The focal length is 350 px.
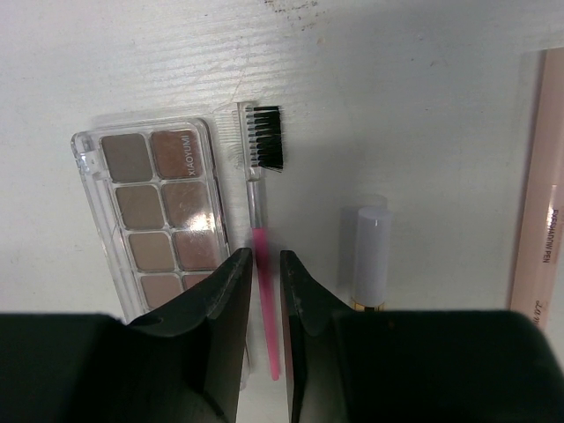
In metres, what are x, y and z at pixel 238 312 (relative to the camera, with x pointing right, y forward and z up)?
(-0.012, 0.104, -0.029)

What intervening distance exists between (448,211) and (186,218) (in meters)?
0.11

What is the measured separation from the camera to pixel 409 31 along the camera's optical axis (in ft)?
0.37

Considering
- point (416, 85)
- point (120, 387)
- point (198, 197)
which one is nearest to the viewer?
point (120, 387)

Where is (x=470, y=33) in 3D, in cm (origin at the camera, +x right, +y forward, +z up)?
(6.3, 11.2, 6.1)

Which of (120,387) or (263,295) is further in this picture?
(263,295)

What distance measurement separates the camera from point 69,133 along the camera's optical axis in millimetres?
140

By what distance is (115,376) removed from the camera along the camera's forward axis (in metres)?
0.04

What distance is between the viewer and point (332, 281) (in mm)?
152

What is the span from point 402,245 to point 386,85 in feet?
0.21

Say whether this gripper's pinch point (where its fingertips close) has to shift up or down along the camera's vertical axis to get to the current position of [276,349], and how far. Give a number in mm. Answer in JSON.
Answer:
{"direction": "down", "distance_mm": 48}

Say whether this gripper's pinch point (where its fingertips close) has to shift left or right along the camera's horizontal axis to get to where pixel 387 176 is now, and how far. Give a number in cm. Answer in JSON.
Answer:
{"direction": "right", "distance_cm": 4.7}

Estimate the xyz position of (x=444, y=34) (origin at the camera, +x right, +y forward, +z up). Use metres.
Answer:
(0.055, 0.113, 0.061)

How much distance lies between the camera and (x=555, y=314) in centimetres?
14.7

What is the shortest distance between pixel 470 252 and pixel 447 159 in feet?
0.14

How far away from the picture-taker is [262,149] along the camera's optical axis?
5.21 inches

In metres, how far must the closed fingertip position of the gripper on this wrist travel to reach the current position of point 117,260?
0.07

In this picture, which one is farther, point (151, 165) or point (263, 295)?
point (263, 295)

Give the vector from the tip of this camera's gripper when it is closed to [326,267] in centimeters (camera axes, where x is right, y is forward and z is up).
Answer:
(2.6, 0.1, -0.5)

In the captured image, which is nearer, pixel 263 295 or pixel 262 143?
pixel 262 143

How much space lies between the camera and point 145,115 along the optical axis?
0.13 metres

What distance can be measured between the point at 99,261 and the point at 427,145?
0.15 meters

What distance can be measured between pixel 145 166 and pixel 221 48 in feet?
0.18

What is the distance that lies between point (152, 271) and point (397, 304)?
0.367 ft

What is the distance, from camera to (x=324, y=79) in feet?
0.40

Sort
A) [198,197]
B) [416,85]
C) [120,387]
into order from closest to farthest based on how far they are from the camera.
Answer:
1. [120,387]
2. [416,85]
3. [198,197]

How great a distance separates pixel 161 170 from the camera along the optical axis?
13.7cm
